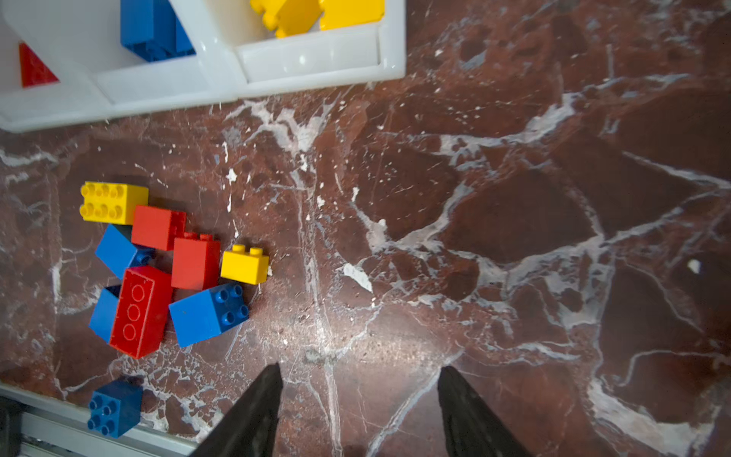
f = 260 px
(1) For someone standing across from the camera and looking straight back at it, is the yellow lego at (x=110, y=200) to the left or right of the yellow brick at (x=290, y=16)?
Solution: right
(2) If the yellow brick at (x=290, y=16) were turned to face the yellow lego at (x=110, y=200), would it be facing to the left or right in the photo?
Solution: left
(3) If this image loads line by line from the bottom up, which of the blue lego at (x=211, y=311) or the yellow brick at (x=290, y=16) appears on screen first?
Solution: the blue lego
(4) Would cropping away the right half of this picture keep the blue lego at (x=211, y=311) in view?
Solution: yes
